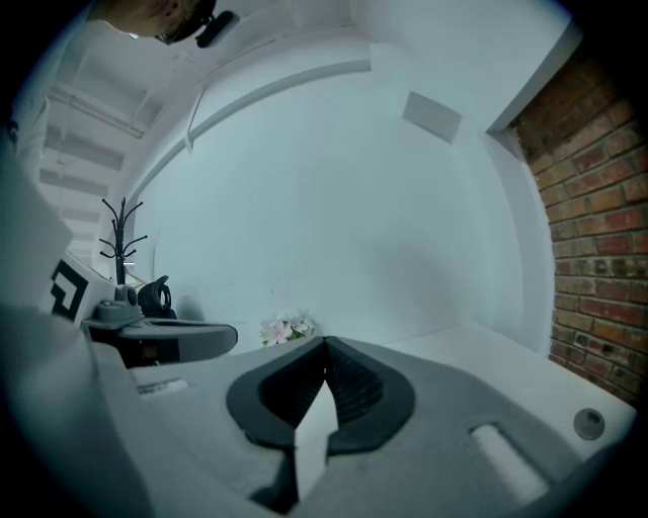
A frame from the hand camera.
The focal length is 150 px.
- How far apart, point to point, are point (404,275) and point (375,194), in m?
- 0.306 m
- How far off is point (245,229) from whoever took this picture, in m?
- 0.614 m
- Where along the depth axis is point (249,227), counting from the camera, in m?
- 0.610 m
